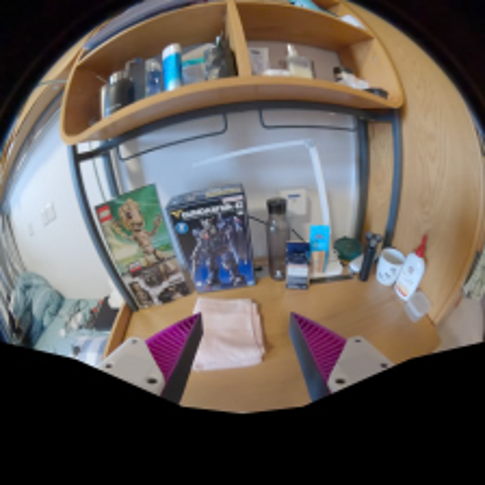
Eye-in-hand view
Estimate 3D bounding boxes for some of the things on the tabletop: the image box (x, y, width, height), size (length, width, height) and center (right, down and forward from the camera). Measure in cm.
- pink folded cloth: [193, 297, 71, 73], [19.3, 16.7, 5.2], [-4.0, 22.0, 43.3] cm

